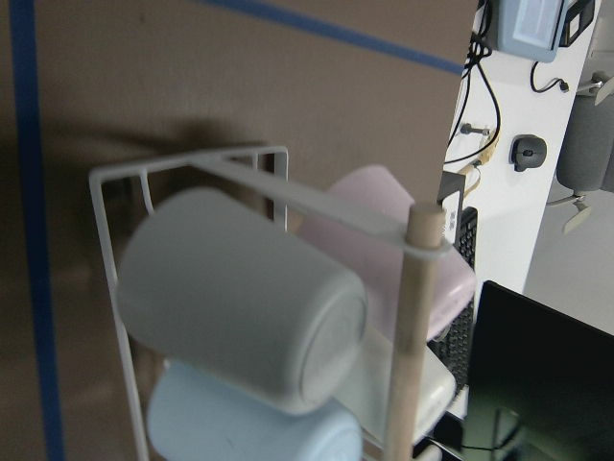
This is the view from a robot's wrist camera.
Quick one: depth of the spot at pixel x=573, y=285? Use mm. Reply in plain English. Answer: The distance between the lens and the spot at pixel x=573, y=285 is 2214 mm.
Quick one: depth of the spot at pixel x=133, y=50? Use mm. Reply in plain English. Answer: The distance between the lens and the spot at pixel x=133, y=50 is 240 mm.
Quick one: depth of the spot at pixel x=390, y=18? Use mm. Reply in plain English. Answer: The distance between the lens and the spot at pixel x=390, y=18 is 369 mm.
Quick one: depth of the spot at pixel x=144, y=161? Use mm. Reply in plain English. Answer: The distance between the lens and the spot at pixel x=144, y=161 is 260 mm.
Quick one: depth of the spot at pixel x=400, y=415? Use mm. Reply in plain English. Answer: The distance between the lens and the spot at pixel x=400, y=415 is 197 mm.
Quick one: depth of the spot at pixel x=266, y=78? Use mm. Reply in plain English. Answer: The distance between the lens and the spot at pixel x=266, y=78 is 303 mm.
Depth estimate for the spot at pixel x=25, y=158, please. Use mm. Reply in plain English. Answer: Looking through the camera, the spot at pixel x=25, y=158 is about 220 mm away.
